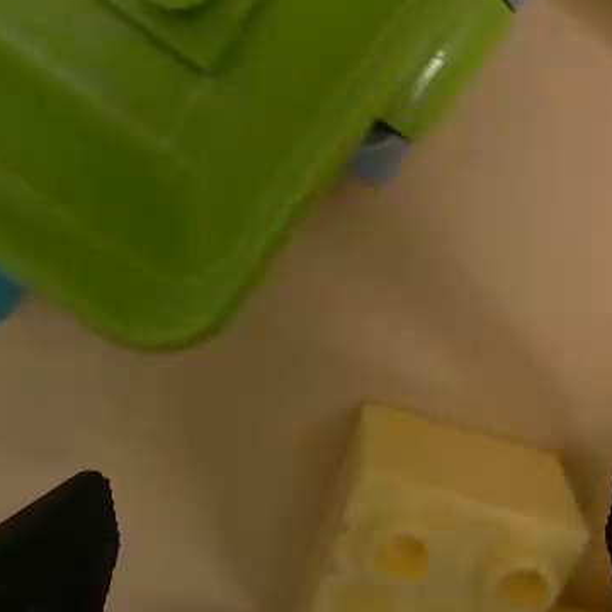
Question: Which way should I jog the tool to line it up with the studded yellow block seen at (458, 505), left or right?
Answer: Right, I think.

